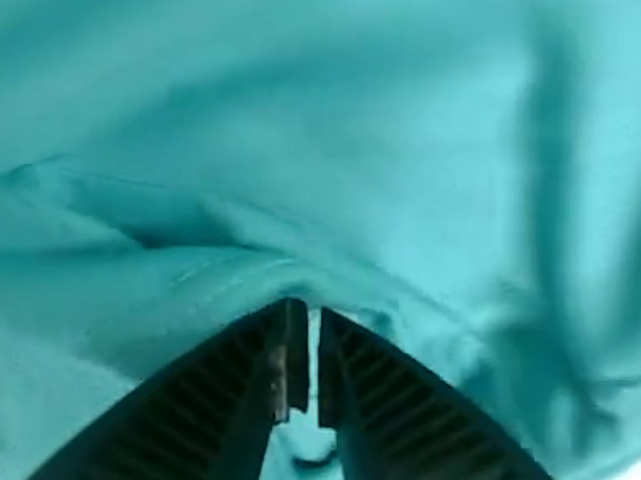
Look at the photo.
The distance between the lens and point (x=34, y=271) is 5.4 inches.
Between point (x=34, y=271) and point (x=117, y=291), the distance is 0.6 inches.
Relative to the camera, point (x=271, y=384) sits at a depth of 4.6 inches.
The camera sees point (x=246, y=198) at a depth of 5.3 inches.
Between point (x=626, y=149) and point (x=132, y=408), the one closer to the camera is point (x=132, y=408).
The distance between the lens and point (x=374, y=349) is 4.7 inches.
